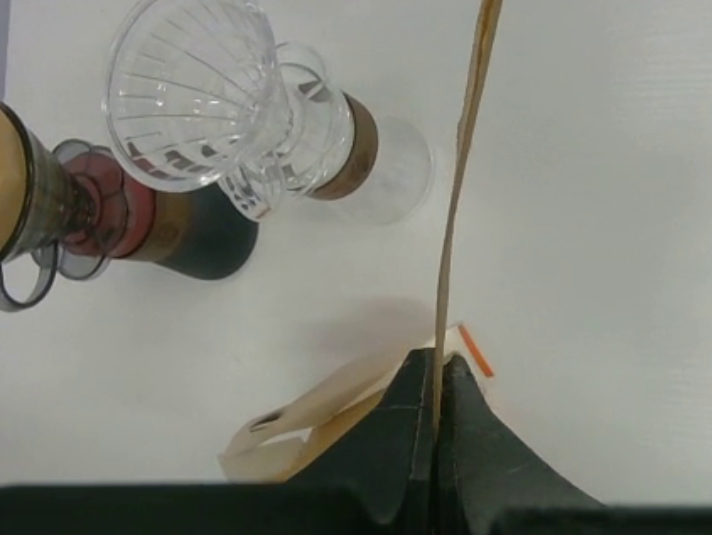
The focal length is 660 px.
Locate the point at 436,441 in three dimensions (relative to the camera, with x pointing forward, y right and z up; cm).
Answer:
(9.3, 1.2, -2.5)

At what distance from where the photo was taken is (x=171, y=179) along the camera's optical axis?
1.104ft

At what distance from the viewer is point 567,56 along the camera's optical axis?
45.0cm

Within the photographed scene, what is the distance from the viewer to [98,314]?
2.136ft

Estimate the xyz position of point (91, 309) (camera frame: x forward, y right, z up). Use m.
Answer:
(0.655, -0.249, -0.041)

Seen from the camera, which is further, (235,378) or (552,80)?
(235,378)

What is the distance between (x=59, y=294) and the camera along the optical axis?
67.9 cm

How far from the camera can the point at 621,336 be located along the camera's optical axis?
0.42 m

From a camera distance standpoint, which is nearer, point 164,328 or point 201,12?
point 201,12

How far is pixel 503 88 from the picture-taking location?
18.54 inches

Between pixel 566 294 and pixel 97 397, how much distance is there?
17.69 inches

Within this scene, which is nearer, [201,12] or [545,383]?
[201,12]

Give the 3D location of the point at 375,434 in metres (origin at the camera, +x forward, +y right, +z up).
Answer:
(0.096, 0.003, -0.025)

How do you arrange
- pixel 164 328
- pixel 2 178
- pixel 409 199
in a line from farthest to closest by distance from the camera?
pixel 164 328 > pixel 409 199 > pixel 2 178

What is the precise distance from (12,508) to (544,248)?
0.44m

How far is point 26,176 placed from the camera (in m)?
0.39

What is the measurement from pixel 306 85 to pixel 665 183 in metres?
0.24

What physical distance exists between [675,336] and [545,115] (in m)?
0.17

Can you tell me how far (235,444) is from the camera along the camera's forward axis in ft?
1.35

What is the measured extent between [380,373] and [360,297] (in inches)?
2.44

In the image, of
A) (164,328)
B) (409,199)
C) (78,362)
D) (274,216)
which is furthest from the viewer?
(78,362)

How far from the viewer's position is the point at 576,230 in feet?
1.44

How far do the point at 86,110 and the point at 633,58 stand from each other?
1.682ft
